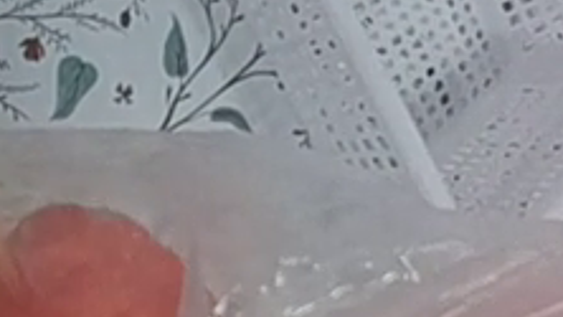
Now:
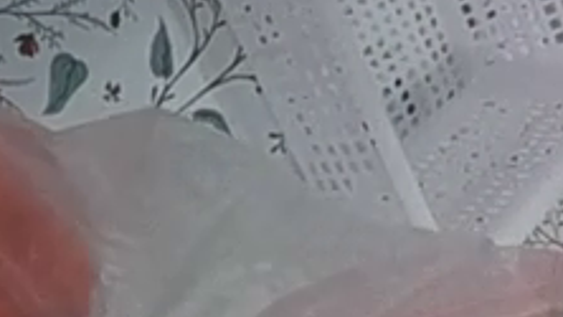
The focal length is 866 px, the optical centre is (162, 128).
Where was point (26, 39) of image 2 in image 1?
[31, 43]
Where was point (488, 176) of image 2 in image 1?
[524, 167]
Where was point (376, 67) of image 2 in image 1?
[407, 56]
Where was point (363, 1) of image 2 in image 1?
out of view
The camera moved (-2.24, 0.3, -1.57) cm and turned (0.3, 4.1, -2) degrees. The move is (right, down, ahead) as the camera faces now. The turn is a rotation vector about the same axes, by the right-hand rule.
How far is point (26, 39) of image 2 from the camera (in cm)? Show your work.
Same point in image 1: (31, 43)
Lens distortion: small
Corrected for the turn = (31, 43) rotated by (-0.3, -4.1, 2) degrees = (-30, 41)
Disparity in x = -30 − 26 = -56 px
Pixels from centre = -30 − 162 = -192 px
Depth = (focal length × move right − pixels from centre × move ahead) ÷ disparity = (866 × (-2.24) − (-192) × (-1.57)) ÷ (-56) = (-1939.84 − 301.44) ÷ (-56) = -2241.28 ÷ (-56) = 40.0 cm
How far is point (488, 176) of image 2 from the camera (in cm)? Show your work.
Same point in image 1: (524, 167)
Lens distortion: too large to triangulate
Depth by eye ≈ 48.0 cm
